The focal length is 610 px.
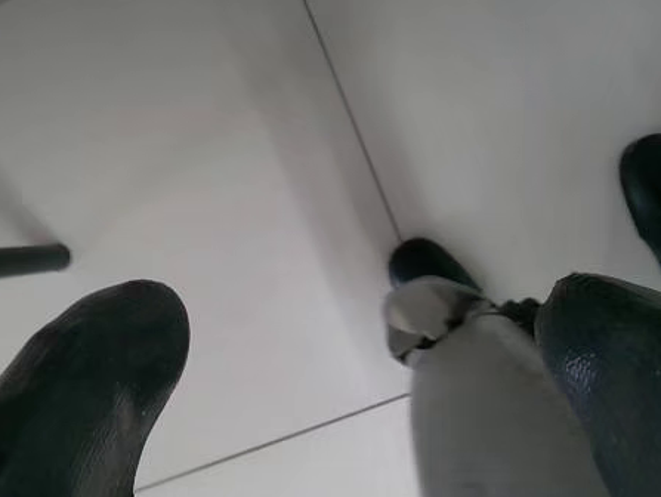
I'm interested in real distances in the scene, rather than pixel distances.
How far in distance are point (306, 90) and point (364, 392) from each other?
30.7 cm

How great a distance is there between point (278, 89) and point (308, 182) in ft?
0.320

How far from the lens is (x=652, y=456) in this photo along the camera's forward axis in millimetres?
72

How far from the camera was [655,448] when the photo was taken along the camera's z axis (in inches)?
2.80

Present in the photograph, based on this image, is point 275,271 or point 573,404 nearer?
point 573,404

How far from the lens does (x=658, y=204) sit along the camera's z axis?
567 millimetres

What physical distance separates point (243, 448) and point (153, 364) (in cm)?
56.9

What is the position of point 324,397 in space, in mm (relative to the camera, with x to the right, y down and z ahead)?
(-6, 151, 605)

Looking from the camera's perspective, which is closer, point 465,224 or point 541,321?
point 541,321

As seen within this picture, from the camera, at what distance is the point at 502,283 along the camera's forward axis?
23.21 inches

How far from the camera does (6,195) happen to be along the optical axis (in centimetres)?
63.8

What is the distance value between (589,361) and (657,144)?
1.871 ft

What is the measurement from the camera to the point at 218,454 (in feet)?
2.018

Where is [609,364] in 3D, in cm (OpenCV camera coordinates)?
(3.8, 1.6, 8.1)

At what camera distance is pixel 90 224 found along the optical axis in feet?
2.055

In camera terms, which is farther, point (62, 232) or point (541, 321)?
point (62, 232)

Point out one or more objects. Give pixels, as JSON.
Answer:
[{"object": "floor tiles", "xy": [203, 98]}]

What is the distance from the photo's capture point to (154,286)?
9.7cm
